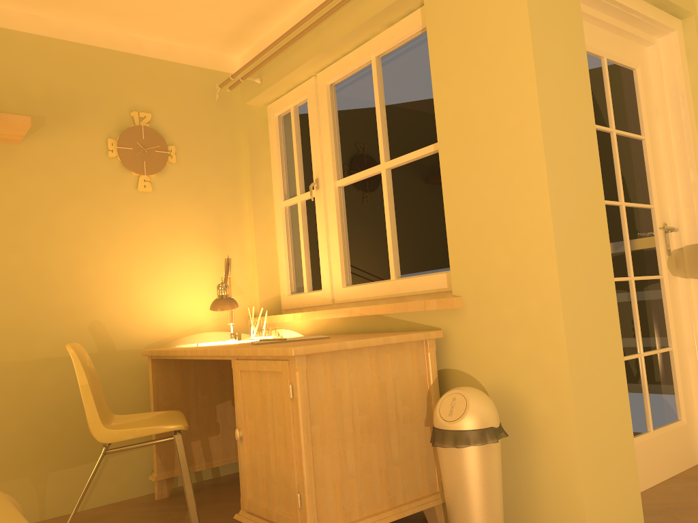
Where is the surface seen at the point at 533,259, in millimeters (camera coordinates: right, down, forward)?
(615, -8, 2015)

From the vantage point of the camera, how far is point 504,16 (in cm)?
210

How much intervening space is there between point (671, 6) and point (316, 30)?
5.45ft

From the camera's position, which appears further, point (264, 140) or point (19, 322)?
point (264, 140)

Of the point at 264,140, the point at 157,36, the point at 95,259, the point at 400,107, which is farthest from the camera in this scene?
the point at 264,140

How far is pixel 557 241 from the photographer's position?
1.96m

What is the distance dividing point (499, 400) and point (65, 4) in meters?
2.67

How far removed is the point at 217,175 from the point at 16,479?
1.81m

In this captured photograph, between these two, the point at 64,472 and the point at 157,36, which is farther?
the point at 157,36

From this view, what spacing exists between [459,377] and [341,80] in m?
1.65

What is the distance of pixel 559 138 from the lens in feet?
6.70

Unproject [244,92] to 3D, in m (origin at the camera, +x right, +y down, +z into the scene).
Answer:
(-0.62, -1.00, 3.59)

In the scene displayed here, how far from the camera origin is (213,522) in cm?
250

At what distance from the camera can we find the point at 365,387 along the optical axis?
209cm

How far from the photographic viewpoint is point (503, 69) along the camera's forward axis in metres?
2.10

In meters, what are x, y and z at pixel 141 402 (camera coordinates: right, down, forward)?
(-1.05, 0.71, 3.05)

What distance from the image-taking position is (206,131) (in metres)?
3.46

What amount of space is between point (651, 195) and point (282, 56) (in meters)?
1.99

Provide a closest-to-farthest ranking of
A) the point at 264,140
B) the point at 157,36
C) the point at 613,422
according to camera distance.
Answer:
the point at 613,422 < the point at 157,36 < the point at 264,140

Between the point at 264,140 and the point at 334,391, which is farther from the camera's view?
the point at 264,140

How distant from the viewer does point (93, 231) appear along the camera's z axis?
119 inches

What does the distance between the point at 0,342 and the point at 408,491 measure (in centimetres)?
192

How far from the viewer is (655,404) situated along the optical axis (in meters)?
2.62
